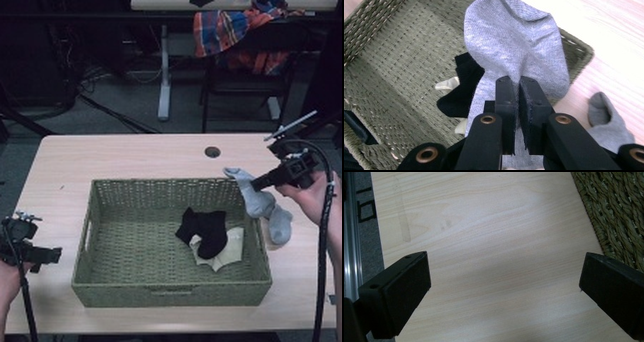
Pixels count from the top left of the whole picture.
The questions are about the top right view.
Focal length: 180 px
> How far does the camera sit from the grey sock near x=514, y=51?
It's roughly 12.1 centimeters from the lens.
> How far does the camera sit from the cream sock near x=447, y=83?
It's roughly 26.8 centimeters from the lens.
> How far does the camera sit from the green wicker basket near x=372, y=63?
It's roughly 37.8 centimeters from the lens.
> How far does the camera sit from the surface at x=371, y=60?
It's roughly 38.0 centimeters from the lens.
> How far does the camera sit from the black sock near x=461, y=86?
It's roughly 26.4 centimeters from the lens.
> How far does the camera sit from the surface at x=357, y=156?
It's roughly 21.5 centimeters from the lens.
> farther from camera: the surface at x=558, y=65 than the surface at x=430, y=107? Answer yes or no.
no
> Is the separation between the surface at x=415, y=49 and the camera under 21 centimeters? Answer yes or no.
no
